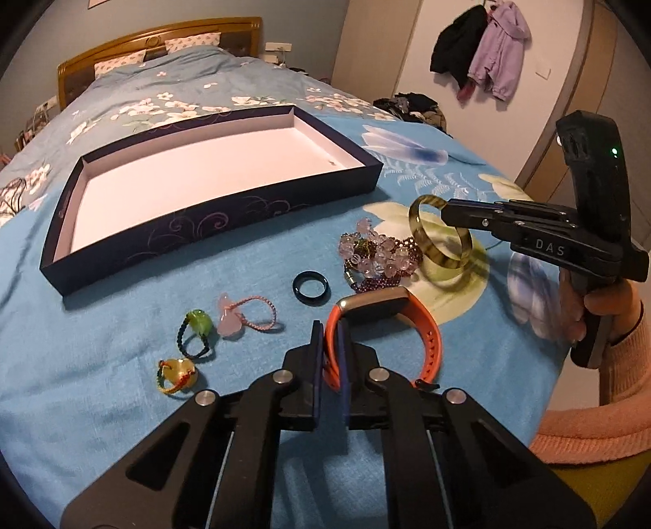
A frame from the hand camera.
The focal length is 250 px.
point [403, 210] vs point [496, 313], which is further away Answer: point [403, 210]
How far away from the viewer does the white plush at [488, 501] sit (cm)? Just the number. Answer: not in frame
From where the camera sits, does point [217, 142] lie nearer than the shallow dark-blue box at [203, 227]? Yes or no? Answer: no
